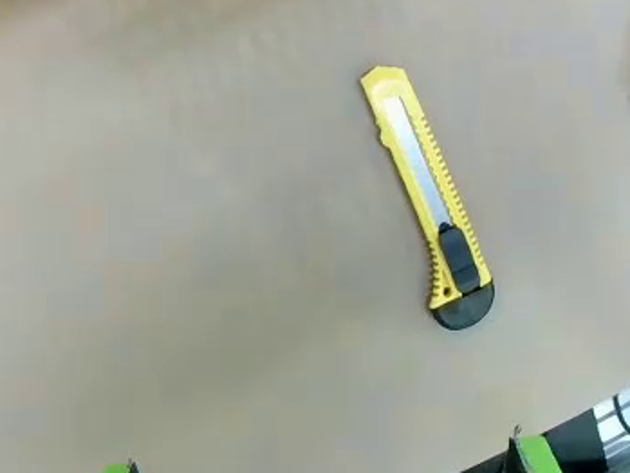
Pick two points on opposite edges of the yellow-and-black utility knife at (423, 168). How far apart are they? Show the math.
Real span: about 14.2 cm
Endpoints: (392, 68), (471, 325)
Apparent span = sqrt((471 - 392)^2 + (325 - 68)^2) = 269 px
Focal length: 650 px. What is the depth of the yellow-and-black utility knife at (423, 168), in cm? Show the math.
Depth = focal length * real span / apparent span = 650 * 14.2 / 269 = 34.3 cm
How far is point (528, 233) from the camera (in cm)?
34.0
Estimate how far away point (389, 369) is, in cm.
35.9
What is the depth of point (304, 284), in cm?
34.5
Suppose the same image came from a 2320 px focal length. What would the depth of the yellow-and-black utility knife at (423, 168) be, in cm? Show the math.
Depth = focal length * real span / apparent span = 2320 * 14.2 / 269 = 122.5 cm
